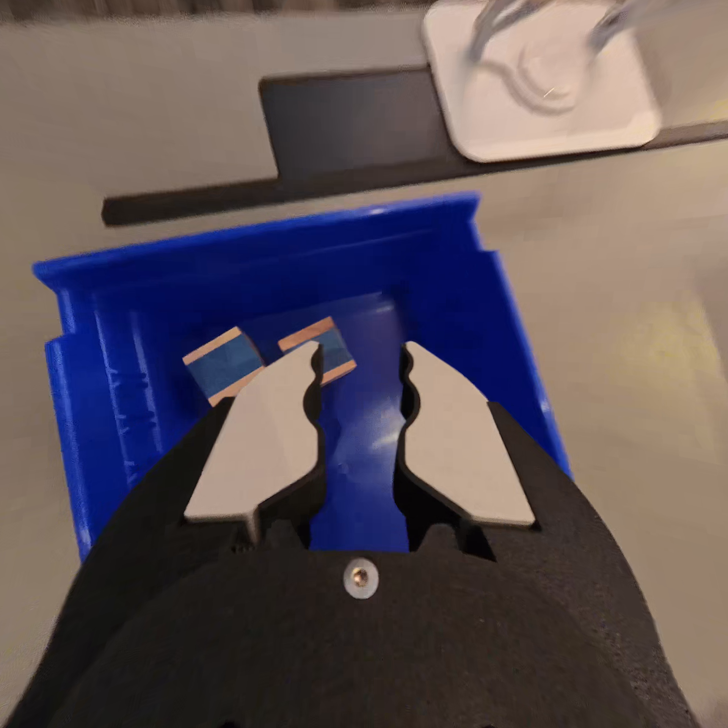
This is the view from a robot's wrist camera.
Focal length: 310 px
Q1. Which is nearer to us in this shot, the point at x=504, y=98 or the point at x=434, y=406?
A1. The nearer one is the point at x=434, y=406.

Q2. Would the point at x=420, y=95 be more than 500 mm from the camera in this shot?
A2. No.

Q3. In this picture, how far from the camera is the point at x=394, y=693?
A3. It's about 39 mm away.

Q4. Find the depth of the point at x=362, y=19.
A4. 289 mm.

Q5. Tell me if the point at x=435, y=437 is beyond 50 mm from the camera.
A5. Yes.

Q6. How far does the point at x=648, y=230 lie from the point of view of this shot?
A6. It's 300 mm away.

